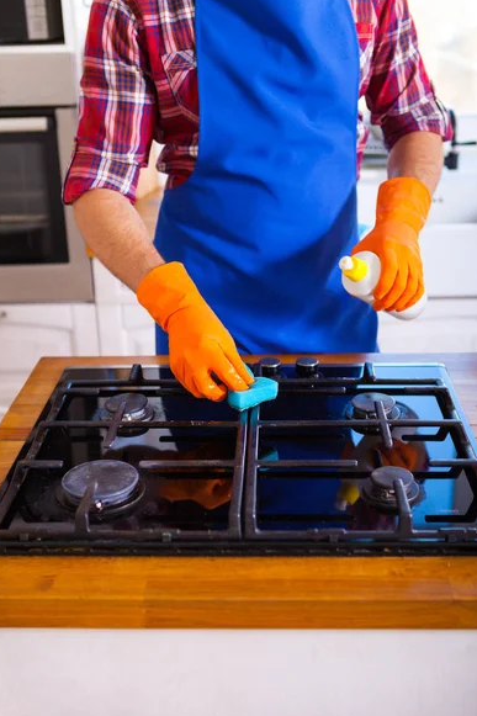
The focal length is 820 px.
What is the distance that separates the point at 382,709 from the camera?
0.73 meters

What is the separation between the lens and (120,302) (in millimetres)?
2026

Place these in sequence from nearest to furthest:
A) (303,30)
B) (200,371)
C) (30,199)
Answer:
(200,371) < (303,30) < (30,199)

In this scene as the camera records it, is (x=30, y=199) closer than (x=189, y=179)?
No

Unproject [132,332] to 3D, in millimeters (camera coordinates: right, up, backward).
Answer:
(-264, 65, -2053)

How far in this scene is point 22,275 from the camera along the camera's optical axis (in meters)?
2.04

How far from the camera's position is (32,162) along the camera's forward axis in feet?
6.46

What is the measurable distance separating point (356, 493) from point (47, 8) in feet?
4.94

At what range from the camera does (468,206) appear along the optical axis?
7.48ft

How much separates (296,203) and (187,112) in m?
0.20

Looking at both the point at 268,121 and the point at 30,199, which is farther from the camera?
the point at 30,199

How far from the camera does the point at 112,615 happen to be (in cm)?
68

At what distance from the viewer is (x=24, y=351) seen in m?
2.11

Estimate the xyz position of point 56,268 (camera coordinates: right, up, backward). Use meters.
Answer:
(-0.45, 0.22, -2.02)

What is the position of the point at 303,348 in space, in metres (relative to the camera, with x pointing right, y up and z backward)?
(0.10, 0.02, -1.28)

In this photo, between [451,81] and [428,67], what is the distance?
0.08 metres

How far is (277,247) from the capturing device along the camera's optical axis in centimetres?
124

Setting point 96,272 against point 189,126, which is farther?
point 96,272

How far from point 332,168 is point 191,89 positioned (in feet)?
0.78

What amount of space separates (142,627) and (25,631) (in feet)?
0.35

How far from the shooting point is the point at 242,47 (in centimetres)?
115

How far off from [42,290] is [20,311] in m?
0.08

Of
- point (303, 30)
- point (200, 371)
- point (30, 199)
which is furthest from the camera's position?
point (30, 199)
